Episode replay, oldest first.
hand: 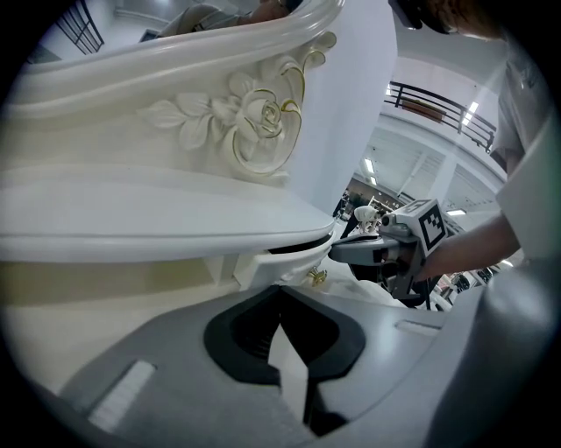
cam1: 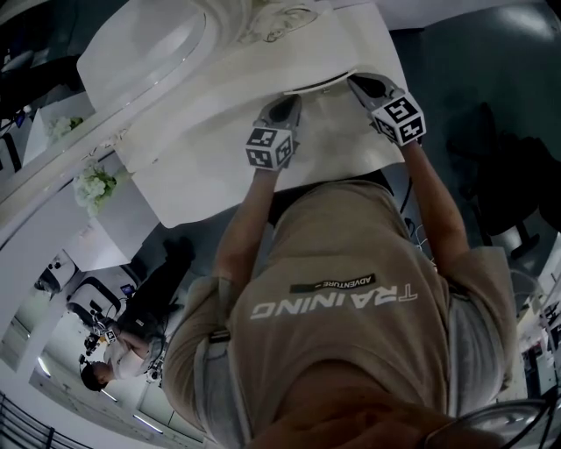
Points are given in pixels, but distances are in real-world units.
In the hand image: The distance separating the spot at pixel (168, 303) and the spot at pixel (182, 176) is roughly 127mm.
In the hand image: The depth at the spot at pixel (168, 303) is 87mm.
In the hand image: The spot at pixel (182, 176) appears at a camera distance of 119mm.
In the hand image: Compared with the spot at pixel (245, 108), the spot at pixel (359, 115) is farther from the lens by 230mm.
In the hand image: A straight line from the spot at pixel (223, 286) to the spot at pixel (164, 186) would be 118mm long.
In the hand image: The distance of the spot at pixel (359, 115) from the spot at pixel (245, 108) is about 470mm.
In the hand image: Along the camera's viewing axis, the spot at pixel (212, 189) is 117mm out.
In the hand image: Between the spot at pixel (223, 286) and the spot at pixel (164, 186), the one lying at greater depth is the spot at pixel (223, 286).
